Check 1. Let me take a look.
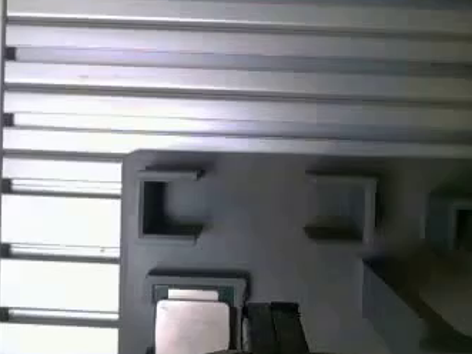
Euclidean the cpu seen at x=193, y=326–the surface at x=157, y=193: 7.8 centimetres
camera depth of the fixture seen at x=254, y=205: 33.3 centimetres
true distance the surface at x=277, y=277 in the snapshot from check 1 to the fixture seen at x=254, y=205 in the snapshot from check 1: 4.4 centimetres
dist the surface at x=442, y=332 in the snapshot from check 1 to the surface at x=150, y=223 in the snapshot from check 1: 16.4 centimetres
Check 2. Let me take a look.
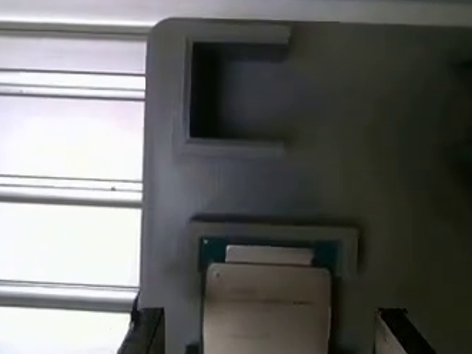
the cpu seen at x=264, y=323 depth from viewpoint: 19.0 centimetres
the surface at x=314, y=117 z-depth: 20.0 centimetres
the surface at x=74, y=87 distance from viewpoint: 20.7 centimetres
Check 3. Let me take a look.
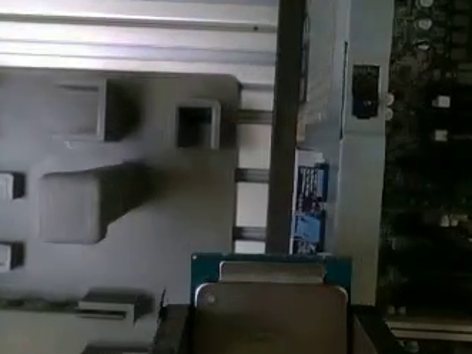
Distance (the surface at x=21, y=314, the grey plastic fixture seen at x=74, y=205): 17.8 centimetres
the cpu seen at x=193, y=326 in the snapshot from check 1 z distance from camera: 32.4 centimetres
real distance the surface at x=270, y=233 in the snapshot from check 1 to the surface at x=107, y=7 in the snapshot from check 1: 16.5 centimetres
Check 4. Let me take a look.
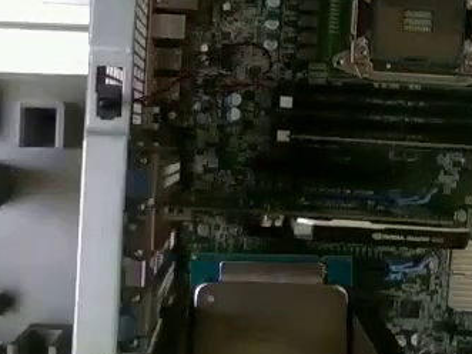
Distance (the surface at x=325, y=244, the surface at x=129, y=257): 15.3 centimetres
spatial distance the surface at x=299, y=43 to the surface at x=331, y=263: 21.5 centimetres
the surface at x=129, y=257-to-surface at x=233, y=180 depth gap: 11.1 centimetres
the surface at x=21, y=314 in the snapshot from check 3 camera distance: 37.7 centimetres
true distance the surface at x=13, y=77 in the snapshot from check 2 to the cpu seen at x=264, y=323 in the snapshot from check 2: 12.7 centimetres
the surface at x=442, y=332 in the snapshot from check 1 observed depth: 21.6 centimetres
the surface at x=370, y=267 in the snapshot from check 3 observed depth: 21.1 centimetres
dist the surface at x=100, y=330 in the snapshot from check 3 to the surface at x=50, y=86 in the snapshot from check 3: 16.7 centimetres
